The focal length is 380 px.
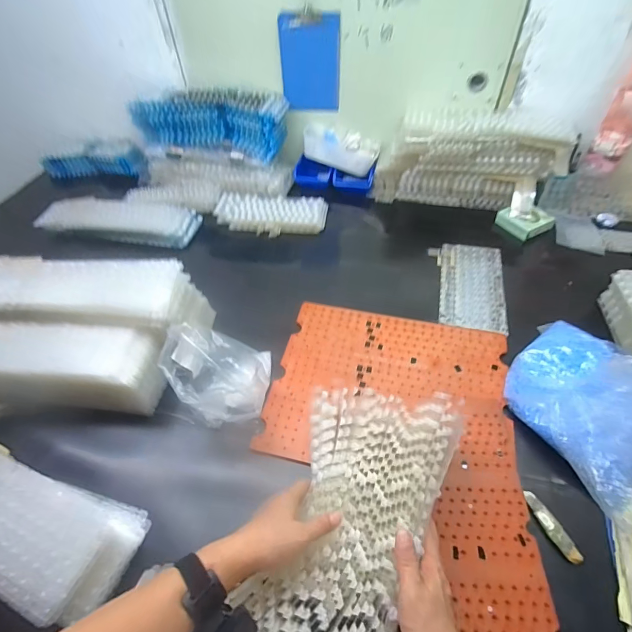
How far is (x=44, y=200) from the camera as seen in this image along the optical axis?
1.546 meters

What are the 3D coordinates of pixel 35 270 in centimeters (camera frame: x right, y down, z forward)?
(-57.2, -9.2, 77.0)

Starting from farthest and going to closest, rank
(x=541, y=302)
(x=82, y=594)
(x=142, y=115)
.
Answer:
(x=541, y=302)
(x=142, y=115)
(x=82, y=594)

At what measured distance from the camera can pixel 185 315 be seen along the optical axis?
0.743m

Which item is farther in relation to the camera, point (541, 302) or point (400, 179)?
point (541, 302)

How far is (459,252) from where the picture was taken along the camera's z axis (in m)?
0.963

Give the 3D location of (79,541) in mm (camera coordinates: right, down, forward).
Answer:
(-312, 297, 497)

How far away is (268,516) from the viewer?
16.80 inches

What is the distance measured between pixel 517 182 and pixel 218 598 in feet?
3.594

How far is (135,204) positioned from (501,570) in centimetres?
122.7

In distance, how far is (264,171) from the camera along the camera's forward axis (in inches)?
44.69

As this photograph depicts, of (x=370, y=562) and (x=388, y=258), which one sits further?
(x=388, y=258)

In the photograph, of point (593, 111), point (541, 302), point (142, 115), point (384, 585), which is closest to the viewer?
point (384, 585)

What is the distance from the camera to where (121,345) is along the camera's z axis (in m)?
0.708

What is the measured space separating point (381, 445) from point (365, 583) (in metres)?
0.159

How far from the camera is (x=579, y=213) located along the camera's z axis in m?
1.039

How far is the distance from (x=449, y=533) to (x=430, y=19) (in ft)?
3.508

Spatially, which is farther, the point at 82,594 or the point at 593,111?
the point at 593,111

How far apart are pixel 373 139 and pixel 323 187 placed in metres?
0.211

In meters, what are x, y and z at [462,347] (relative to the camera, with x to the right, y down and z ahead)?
(0.297, 0.063, 0.765)

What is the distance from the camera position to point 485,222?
1.161m

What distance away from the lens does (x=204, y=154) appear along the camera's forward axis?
3.808 ft

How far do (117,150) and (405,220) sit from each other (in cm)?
105.6
